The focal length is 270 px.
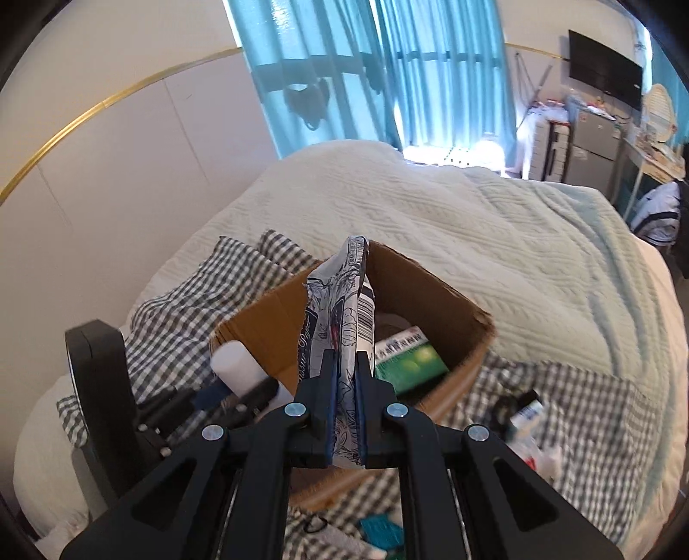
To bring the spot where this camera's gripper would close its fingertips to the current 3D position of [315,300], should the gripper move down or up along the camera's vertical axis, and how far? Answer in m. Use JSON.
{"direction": "up", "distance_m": 0.029}

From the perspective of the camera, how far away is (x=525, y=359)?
0.310 meters

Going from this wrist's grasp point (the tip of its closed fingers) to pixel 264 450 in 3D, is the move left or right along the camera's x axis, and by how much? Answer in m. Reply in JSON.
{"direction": "left", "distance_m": 0.022}

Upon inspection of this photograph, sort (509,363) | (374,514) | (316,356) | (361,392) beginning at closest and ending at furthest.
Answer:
(361,392)
(316,356)
(374,514)
(509,363)

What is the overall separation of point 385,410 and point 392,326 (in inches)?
10.94

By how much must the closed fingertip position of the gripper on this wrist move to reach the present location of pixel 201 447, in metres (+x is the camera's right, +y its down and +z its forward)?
(-0.041, 0.009, -0.073)

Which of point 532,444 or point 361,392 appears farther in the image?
point 532,444

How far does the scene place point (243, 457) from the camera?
0.062 m

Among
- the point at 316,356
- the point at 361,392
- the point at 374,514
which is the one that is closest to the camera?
the point at 361,392

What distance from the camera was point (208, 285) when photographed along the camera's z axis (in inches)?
17.43

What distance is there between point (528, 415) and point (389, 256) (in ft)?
0.920

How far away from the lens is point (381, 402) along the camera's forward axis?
8.5 centimetres

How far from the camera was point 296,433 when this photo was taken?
2.79 inches

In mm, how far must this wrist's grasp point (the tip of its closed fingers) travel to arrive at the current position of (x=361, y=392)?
40

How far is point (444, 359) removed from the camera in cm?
30.0

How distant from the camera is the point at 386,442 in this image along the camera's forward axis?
0.224 ft

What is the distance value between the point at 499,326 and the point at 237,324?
1.221ft

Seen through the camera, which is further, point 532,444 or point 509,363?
point 509,363

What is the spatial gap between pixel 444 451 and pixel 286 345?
1.030 feet

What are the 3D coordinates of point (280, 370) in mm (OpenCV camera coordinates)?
(-91, 118, 357)

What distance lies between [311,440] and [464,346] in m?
0.244

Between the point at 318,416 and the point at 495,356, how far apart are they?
0.347 metres

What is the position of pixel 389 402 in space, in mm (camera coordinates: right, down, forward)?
(16, 40, 85)

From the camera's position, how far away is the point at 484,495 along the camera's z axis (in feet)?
0.137

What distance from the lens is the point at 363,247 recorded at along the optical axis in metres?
0.146

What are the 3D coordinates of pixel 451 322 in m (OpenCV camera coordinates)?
(0.118, 0.038, 0.274)

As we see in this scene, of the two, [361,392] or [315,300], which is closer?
[361,392]
